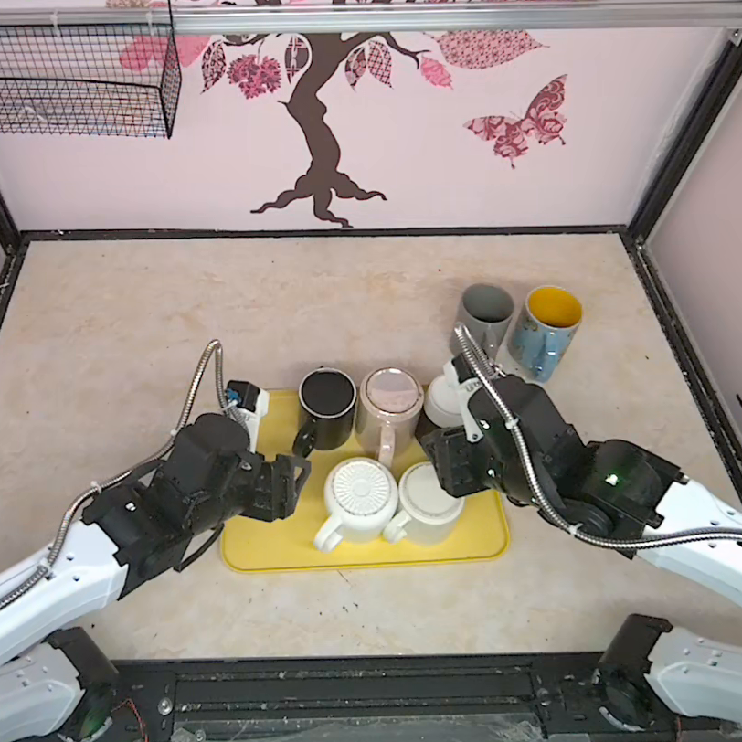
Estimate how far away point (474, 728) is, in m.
0.737
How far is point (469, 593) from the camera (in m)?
0.834
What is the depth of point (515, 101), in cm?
110.0
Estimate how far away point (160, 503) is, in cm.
62.4
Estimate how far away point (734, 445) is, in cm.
101.8
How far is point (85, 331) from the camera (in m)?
1.099
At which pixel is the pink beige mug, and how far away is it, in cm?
(387, 415), 87.4 cm
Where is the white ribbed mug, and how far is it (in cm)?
(361, 497), 82.2 cm
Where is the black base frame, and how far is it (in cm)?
(325, 705), 76.3 cm
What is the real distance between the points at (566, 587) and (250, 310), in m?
0.615
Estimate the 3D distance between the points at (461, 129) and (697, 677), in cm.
83.3
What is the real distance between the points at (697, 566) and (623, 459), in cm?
9.1
